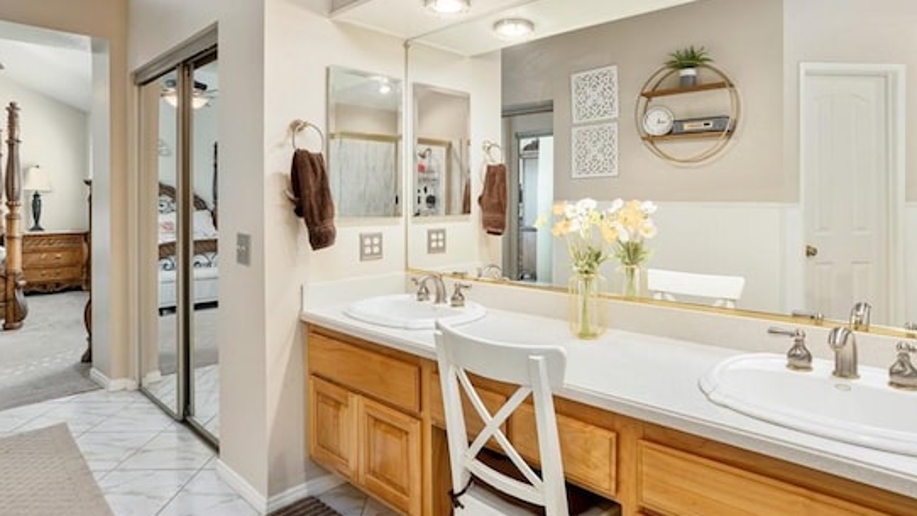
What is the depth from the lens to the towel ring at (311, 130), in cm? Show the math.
Edge pixels: (288, 135), (323, 135)
True size across the line of sight ≈ 15.0 cm
Size in the image = 323 − 288 = 35 px
Focal length ≈ 520 px
Depth = focal length × true size / size in the image = 520 × 15.0 / 35 = 222.9 cm
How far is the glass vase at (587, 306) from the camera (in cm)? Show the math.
Edge pixels: (586, 273), (588, 339)
True size across the line of sight ≈ 22.6 cm
Size in the image = √((588 − 586)² + (339 − 273)²) = 66 px
Depth = focal length × true size / size in the image = 520 × 22.6 / 66 = 178.1 cm
